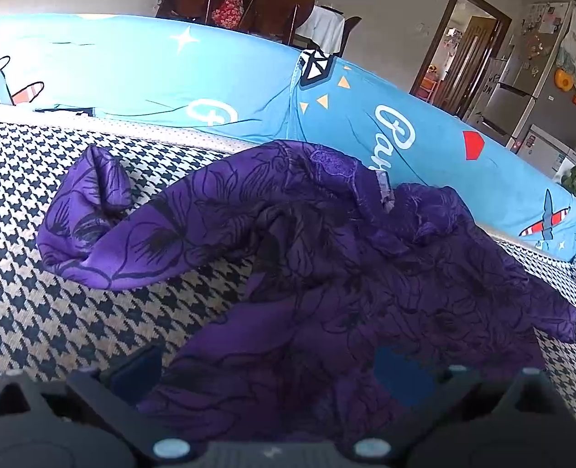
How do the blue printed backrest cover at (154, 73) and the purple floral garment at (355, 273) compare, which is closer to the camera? purple floral garment
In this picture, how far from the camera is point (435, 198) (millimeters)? 475
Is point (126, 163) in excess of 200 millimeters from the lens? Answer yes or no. Yes.
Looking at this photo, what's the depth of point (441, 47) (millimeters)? 3860
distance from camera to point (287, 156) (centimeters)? 39.2
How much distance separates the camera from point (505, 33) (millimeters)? 3044
